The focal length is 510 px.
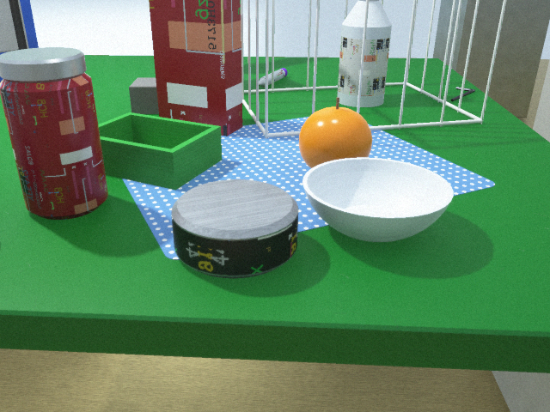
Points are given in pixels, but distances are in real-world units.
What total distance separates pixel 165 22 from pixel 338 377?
0.94 meters

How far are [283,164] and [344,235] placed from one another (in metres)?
0.14

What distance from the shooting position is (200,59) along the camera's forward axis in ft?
1.80

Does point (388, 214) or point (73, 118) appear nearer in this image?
point (73, 118)

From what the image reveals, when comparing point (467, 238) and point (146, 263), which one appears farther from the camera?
point (467, 238)

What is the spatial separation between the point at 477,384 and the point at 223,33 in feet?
3.42

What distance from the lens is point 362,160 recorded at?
16.49 inches

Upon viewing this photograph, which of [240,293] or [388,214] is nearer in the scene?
[240,293]

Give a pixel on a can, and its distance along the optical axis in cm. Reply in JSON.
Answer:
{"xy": [235, 227], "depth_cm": 31.2}

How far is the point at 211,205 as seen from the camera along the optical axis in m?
0.34

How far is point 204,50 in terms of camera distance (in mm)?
541

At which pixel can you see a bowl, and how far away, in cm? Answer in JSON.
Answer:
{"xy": [376, 196], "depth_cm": 41.5}

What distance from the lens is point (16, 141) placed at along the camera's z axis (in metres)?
0.36

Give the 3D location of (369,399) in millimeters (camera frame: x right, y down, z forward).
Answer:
(210, 433, 1158)

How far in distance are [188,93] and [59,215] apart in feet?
0.78

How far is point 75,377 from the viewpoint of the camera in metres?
1.20

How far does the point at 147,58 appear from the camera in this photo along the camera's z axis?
988mm

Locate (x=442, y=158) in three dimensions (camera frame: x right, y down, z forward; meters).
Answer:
(0.166, -0.048, 0.519)

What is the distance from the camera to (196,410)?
111.9 cm
